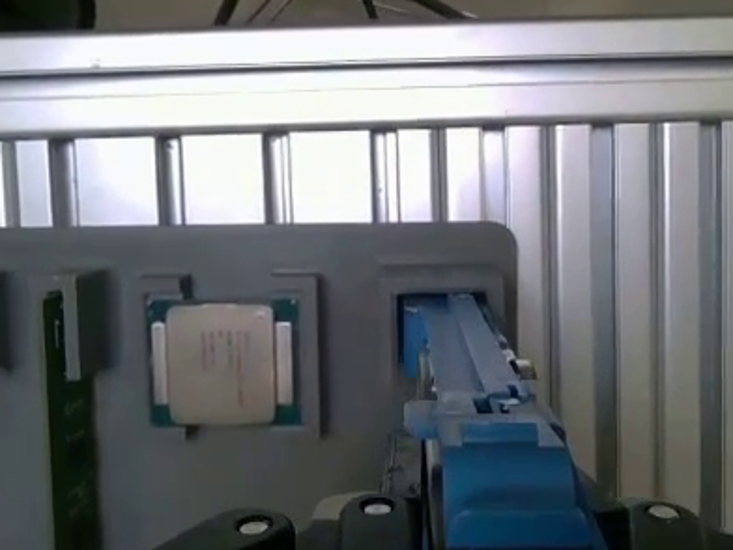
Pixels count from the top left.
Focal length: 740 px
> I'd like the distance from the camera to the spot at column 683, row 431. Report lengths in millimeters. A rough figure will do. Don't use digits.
two hundred seventy-nine millimetres
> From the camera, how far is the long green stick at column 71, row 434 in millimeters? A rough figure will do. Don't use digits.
two hundred seventy millimetres
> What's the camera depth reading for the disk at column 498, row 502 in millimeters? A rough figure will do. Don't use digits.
one hundred fourteen millimetres
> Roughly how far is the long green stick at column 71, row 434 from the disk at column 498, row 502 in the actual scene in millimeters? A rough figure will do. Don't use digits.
two hundred millimetres
